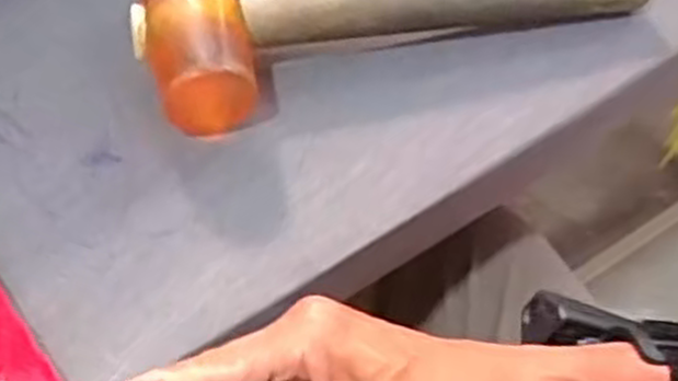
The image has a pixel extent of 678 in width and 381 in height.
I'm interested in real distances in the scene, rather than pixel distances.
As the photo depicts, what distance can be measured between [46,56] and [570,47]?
311mm

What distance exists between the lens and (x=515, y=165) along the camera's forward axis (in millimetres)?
502

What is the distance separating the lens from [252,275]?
434 mm

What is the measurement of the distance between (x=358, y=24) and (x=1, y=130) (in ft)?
0.681

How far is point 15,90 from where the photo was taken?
1.555ft

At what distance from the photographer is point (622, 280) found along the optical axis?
129.7 centimetres

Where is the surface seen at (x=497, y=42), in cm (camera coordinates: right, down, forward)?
(9.2, -8.7, 53.6)

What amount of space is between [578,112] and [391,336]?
0.240m

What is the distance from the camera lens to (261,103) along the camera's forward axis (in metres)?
0.491

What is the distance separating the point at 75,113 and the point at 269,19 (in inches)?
4.74

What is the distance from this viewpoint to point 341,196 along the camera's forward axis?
465 mm

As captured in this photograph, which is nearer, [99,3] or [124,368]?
[124,368]

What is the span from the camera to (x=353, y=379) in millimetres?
325

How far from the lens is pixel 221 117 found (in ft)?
1.492

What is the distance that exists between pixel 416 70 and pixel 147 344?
9.01 inches

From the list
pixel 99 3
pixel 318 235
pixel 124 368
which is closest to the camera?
pixel 124 368

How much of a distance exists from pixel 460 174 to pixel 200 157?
142 mm

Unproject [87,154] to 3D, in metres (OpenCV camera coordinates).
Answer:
(-0.139, -0.020, 0.460)

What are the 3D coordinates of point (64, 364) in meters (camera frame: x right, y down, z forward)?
(-0.133, 0.084, 0.395)

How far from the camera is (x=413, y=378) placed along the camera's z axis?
319 millimetres

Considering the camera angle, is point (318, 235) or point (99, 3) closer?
point (318, 235)

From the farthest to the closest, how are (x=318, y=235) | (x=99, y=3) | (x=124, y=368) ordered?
(x=99, y=3) > (x=318, y=235) > (x=124, y=368)

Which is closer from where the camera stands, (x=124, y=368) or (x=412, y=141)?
(x=124, y=368)
